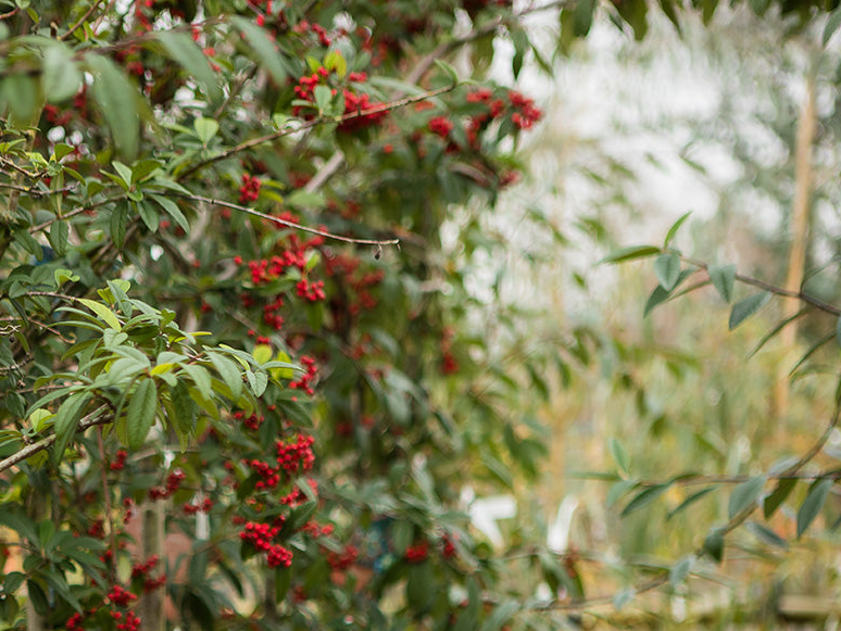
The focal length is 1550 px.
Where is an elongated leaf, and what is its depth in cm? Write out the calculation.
Location: (116, 102)
Opposite edges: (98, 55), (135, 153)
Apparent size = sqrt((135 - 98)^2 + (153 - 55)^2) = 105 px
Real size ≈ 7.9 cm
Depth = focal length * real size / apparent size = 1550 * 7.9 / 105 = 116.6 cm
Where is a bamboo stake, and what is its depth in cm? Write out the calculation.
Location: (798, 226)
Opposite edges: (780, 421), (814, 62)
Apparent size = sqrt((814 - 780)^2 + (421 - 62)^2) = 361 px
Real size ≈ 83.8 cm
Depth = focal length * real size / apparent size = 1550 * 83.8 / 361 = 359.8 cm
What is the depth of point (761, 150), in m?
5.993
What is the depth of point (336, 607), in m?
2.322
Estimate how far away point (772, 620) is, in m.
3.164
